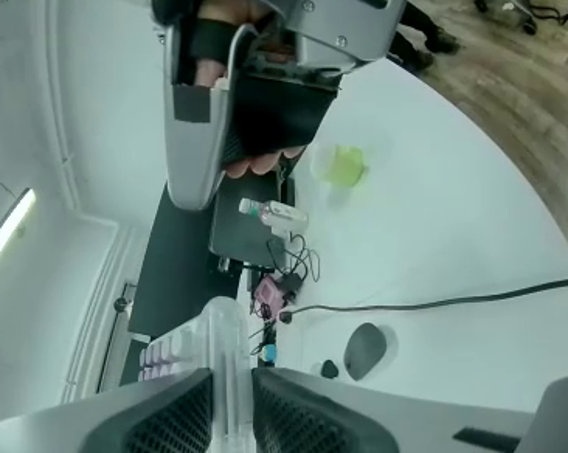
By how much does the camera's distance to the surface at (354, 298) exceed its distance to the surface at (309, 121)?
[1] 16.6 cm
[2] 29.9 cm
Answer:
[2]
Next: depth of the surface at (112, 172) minus depth of the surface at (407, 233).
[1] 229.1 cm
[2] 382.4 cm
Answer:
[1]
What's the distance to the surface at (219, 96) from the camera position?
[1] 7.0 cm
[2] 10.5 cm
Answer:
[2]
Compute the depth of the surface at (308, 233) in camera coordinates.
[1] 69.8 cm
[2] 238.7 cm
[3] 129.1 cm
Answer:
[1]
Estimate the true distance between the surface at (112, 172) and the surface at (407, 233).
[1] 209.7 cm
[2] 352.7 cm
Answer:
[2]
